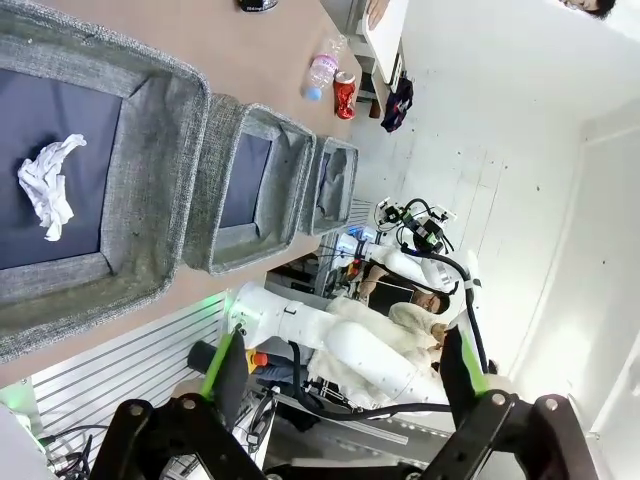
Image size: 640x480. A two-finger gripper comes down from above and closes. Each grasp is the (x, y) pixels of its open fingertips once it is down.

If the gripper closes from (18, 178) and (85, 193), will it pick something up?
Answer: No

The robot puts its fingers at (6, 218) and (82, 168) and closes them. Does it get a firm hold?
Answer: Yes

